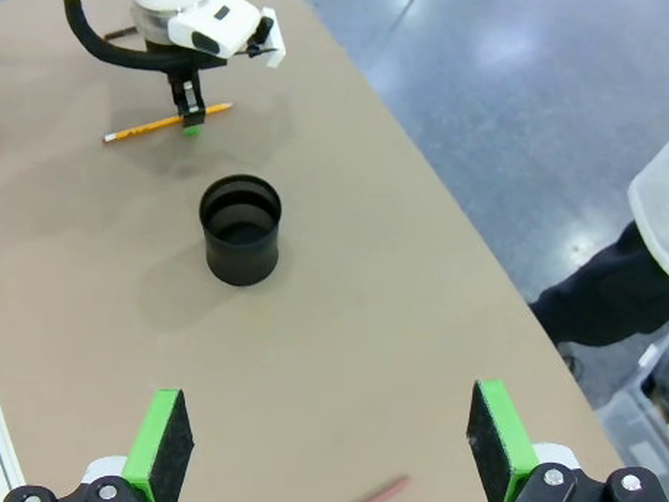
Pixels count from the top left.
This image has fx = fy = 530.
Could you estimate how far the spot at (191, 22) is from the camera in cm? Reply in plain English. It's about 46.5 cm away.
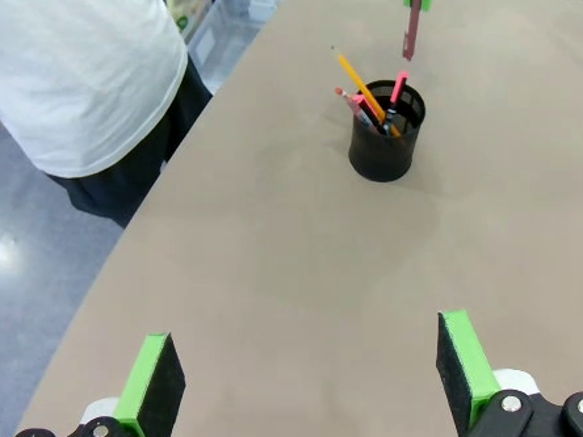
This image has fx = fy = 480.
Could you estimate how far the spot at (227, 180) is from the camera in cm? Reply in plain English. It's about 60.0 cm away.
